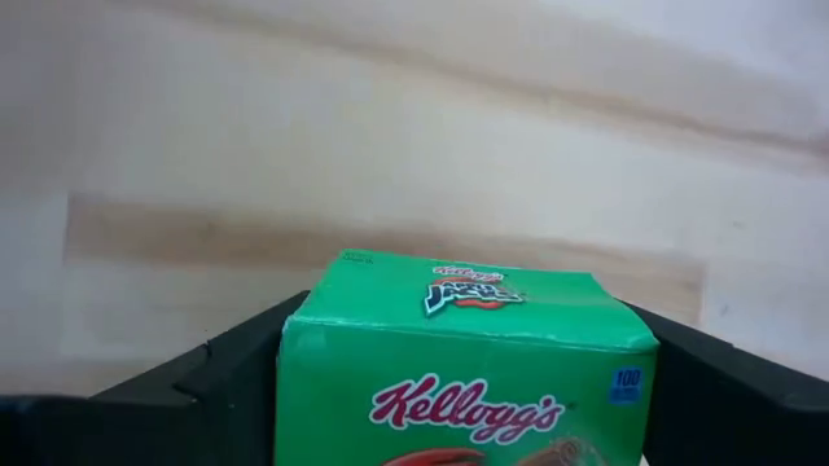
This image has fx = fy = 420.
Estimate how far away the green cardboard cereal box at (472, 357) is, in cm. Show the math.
True size ≈ 6.8 cm
Opposite edges: (279, 357), (654, 357)
Apparent size = 654 − 279 = 375 px
Distance = focal length × true size ÷ apparent size = 420 × 6.8 ÷ 375 = 7.6 cm
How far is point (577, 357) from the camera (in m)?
0.075
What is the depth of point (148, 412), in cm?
4.9
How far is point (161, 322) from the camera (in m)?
0.121
